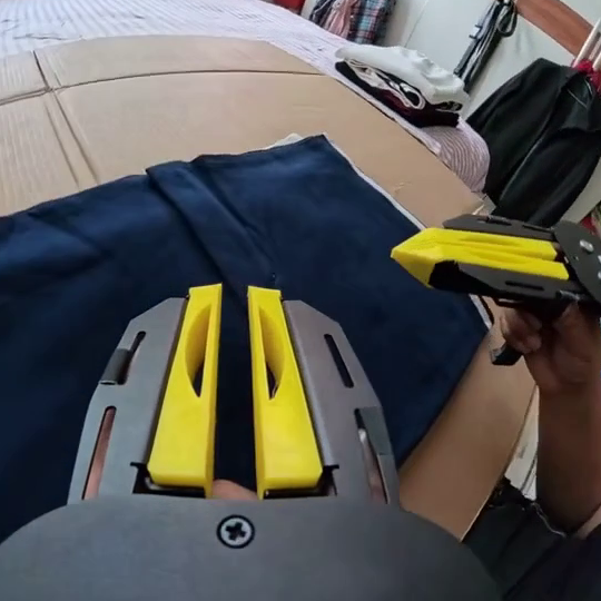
Q: Tell me the distance from the viewpoint to pixel column 244, row 46. (in centimeters) Format: JSON
A: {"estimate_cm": 96.3}
Q: Is pixel column 284, row 89 set back farther from the camera than pixel column 87, row 141? Format: JSON
A: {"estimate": true}
Q: How far does pixel column 495, row 384 lie from the point of view of this shot (centimeters)? Format: JSON
A: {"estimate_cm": 51.4}
